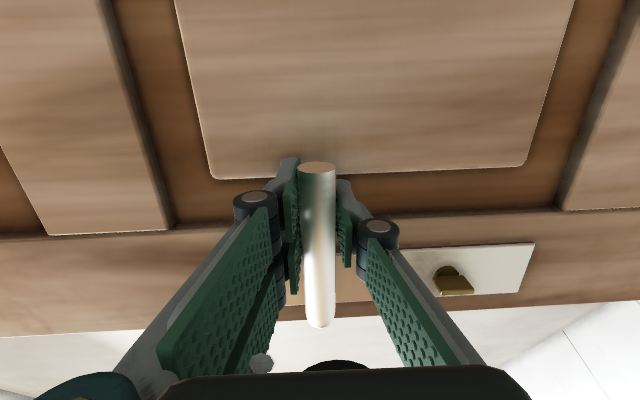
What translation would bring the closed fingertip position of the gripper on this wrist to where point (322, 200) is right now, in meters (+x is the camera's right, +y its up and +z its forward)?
(0.003, 0.006, -0.024)

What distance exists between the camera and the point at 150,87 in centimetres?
18.8

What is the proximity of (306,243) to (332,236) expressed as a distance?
17mm

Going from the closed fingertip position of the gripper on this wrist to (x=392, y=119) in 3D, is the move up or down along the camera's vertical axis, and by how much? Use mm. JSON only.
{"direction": "up", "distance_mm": 67}

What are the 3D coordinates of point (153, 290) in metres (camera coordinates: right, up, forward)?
(-0.155, -0.084, 0.248)

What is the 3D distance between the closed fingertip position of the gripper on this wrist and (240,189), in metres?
0.082

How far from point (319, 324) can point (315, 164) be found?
11.8cm

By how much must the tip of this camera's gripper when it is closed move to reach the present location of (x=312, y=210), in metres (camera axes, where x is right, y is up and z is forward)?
(-0.003, 0.001, -0.021)

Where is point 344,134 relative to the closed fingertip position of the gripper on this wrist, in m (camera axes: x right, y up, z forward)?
(0.020, 0.056, 0.025)

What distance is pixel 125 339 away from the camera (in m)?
1.093

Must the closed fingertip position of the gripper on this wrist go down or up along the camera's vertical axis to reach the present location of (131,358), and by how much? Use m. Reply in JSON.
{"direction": "down", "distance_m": 0.027}

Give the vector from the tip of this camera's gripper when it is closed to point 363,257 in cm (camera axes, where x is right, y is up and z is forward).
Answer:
(2.2, -2.0, -5.0)

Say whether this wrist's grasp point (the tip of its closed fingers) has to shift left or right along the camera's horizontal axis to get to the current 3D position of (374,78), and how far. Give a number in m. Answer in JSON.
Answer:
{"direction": "right", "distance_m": 0.040}

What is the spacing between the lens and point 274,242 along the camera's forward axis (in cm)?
12.1

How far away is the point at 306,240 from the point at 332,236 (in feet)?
0.054

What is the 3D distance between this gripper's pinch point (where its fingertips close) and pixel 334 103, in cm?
7.8

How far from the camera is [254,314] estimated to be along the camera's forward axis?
10.2cm

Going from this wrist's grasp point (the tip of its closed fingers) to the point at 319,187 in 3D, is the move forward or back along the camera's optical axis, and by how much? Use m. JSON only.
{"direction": "back", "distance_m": 0.028}

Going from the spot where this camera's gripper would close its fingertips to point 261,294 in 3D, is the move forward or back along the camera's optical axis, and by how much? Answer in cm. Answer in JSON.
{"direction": "back", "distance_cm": 6.4}

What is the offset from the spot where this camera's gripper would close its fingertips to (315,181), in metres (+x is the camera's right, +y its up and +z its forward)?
(-0.001, 0.017, -0.029)
